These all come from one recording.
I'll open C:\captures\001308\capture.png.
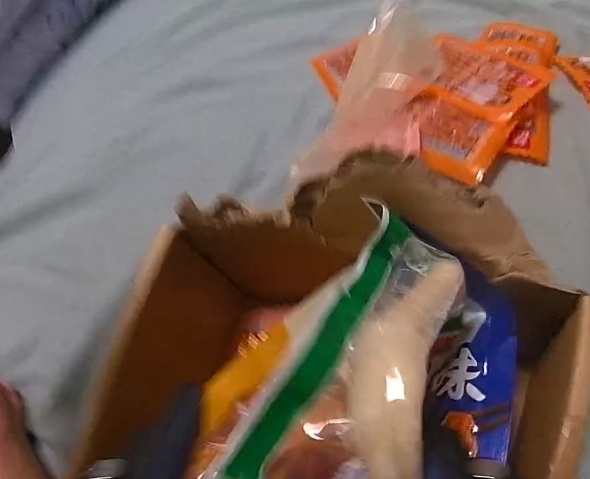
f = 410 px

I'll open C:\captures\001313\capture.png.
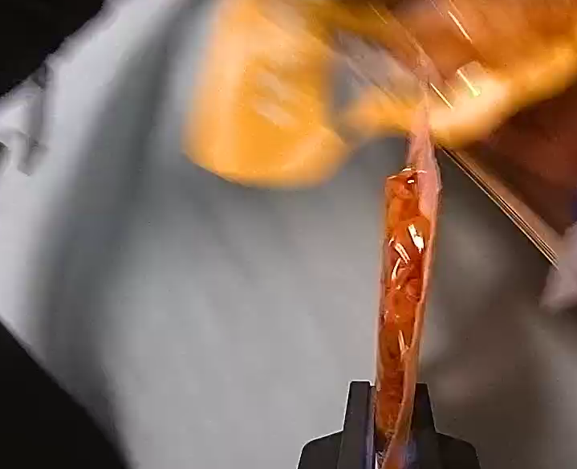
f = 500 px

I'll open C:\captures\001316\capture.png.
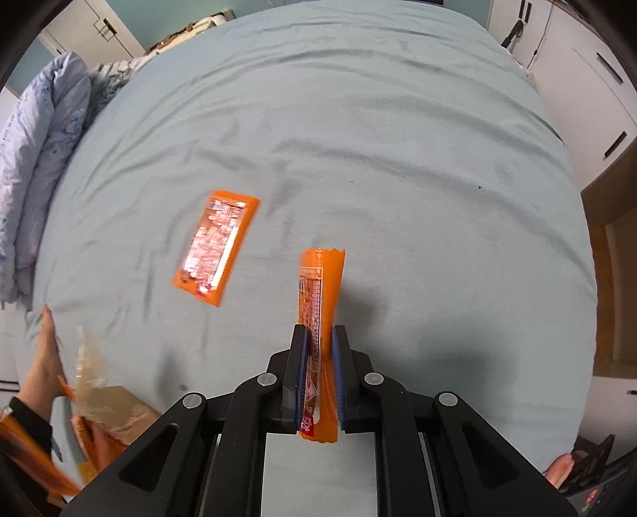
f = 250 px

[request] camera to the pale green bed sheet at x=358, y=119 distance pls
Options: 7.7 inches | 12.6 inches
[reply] 7.7 inches
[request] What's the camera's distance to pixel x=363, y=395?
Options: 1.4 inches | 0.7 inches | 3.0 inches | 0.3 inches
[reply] 3.0 inches
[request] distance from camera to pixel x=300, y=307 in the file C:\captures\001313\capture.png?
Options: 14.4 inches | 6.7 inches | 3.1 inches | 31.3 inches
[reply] 6.7 inches
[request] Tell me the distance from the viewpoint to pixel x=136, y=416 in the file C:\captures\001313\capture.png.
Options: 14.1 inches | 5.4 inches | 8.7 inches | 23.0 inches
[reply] 8.7 inches
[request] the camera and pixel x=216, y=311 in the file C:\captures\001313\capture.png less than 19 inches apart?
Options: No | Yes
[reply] Yes
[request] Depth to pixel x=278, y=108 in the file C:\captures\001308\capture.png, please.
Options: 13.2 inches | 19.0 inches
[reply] 13.2 inches
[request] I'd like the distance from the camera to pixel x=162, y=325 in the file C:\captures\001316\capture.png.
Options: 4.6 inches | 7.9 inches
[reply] 7.9 inches
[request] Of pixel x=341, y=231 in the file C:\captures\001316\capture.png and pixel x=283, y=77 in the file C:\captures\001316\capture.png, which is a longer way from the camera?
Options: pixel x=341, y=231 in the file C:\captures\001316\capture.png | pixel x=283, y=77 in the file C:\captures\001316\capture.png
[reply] pixel x=283, y=77 in the file C:\captures\001316\capture.png
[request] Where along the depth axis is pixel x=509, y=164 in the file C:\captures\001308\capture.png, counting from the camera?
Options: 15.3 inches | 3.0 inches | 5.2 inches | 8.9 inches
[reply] 8.9 inches
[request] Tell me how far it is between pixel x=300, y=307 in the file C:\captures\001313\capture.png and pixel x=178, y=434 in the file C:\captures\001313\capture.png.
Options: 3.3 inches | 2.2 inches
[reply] 3.3 inches
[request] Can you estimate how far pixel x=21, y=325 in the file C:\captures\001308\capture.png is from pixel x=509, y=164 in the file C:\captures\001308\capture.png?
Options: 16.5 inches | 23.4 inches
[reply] 16.5 inches
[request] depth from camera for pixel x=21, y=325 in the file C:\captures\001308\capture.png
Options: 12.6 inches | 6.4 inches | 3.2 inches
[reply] 12.6 inches
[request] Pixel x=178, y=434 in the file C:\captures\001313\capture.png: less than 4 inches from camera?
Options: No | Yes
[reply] No
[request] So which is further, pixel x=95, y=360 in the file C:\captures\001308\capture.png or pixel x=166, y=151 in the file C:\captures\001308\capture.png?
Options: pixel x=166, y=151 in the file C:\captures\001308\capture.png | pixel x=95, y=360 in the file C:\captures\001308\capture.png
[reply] pixel x=166, y=151 in the file C:\captures\001308\capture.png
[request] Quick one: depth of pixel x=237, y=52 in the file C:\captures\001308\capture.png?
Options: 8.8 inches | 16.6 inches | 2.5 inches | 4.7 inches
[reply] 16.6 inches
